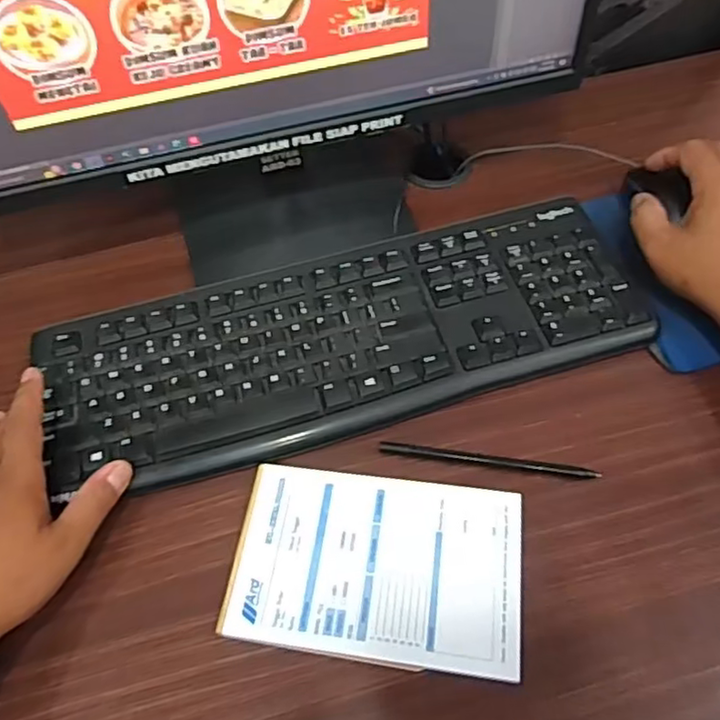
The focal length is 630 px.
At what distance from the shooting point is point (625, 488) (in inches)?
15.56

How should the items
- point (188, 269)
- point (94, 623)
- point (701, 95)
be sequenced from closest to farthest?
point (94, 623) → point (188, 269) → point (701, 95)

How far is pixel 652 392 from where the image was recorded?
1.428 ft

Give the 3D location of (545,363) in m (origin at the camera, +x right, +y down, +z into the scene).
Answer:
(0.128, 0.002, 0.437)

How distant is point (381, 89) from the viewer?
47.9 centimetres

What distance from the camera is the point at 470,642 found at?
346 millimetres

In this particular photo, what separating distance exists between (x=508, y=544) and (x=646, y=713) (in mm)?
106

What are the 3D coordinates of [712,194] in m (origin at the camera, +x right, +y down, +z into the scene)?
(0.238, -0.112, 0.426)

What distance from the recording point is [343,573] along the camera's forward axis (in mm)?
372

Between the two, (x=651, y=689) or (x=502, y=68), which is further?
(x=502, y=68)

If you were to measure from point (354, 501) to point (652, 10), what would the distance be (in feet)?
1.913

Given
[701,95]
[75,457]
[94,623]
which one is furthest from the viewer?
[701,95]

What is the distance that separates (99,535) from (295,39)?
1.156 feet

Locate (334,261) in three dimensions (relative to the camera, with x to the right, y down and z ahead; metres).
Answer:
(-0.020, -0.077, 0.492)

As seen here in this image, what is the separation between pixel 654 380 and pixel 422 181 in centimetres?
26.6

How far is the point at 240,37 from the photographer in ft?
1.375

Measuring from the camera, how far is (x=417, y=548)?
1.238ft

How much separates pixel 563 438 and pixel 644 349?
3.72 inches

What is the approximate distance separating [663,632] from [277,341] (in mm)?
298

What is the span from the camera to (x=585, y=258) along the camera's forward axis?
47.6cm

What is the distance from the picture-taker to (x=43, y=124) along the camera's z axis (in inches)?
16.78

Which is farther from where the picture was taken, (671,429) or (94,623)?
(671,429)
